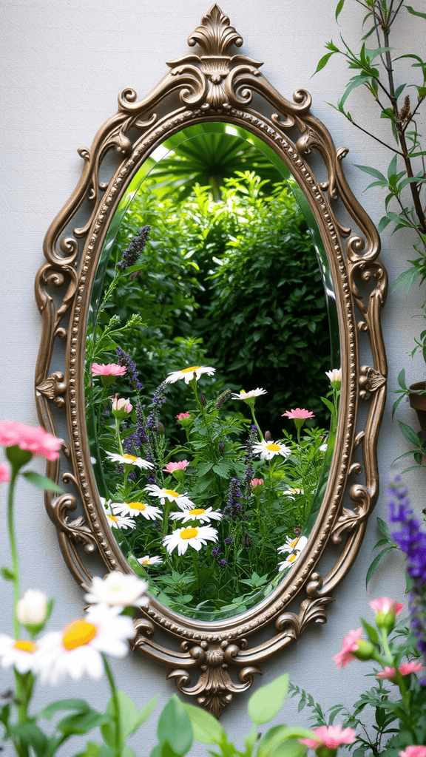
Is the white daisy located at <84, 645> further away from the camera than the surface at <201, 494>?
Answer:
no
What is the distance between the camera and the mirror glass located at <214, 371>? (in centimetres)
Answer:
105.4 centimetres
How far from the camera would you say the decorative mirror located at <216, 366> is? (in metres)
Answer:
1.064 metres
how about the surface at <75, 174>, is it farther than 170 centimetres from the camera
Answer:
no
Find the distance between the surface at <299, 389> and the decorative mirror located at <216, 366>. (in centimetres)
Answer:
11.3 centimetres
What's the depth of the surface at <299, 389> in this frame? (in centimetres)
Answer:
104.0 centimetres
